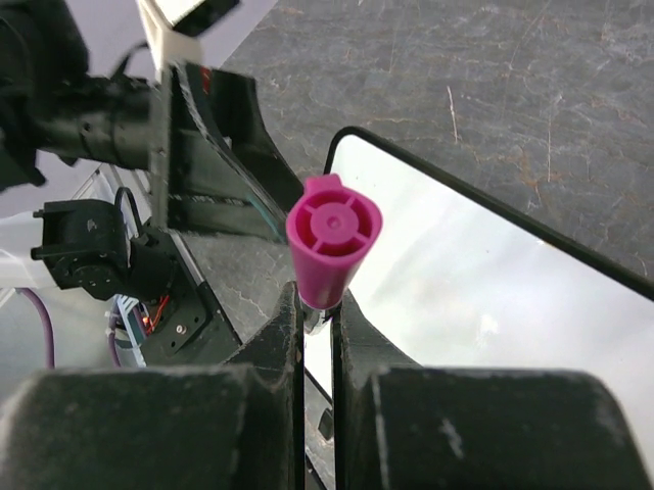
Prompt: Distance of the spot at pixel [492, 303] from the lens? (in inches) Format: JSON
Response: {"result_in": 7.9}

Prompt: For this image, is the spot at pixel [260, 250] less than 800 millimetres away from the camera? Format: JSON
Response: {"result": true}

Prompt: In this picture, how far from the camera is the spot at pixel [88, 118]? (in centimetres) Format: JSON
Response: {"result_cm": 25.5}

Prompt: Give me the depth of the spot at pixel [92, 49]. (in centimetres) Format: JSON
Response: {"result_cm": 56.0}

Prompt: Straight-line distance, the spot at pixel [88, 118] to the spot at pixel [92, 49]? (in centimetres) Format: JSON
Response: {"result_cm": 40.3}

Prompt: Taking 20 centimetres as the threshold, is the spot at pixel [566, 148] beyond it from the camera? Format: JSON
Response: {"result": true}

